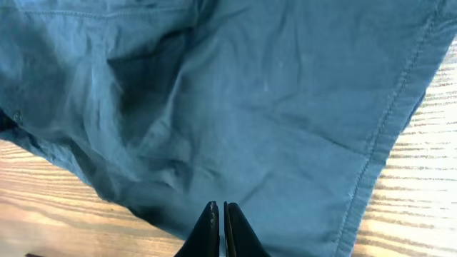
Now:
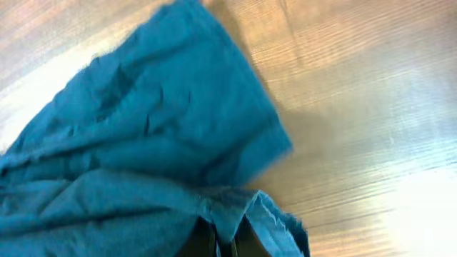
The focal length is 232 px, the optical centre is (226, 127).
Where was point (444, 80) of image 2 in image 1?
out of view
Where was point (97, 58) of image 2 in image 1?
out of view
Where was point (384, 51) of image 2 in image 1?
out of view
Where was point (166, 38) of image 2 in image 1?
out of view
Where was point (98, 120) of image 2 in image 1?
out of view
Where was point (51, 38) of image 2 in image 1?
out of view
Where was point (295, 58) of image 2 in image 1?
out of view
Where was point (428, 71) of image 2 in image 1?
out of view
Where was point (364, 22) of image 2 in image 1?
out of view
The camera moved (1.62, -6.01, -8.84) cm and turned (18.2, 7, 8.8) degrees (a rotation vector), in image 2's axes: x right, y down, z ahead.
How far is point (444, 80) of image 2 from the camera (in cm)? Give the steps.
In image 1: out of view, so can't triangulate
Depth ≈ 21.6 cm
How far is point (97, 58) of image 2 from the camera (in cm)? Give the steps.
In image 1: out of view, so can't triangulate
Depth ≈ 29.6 cm
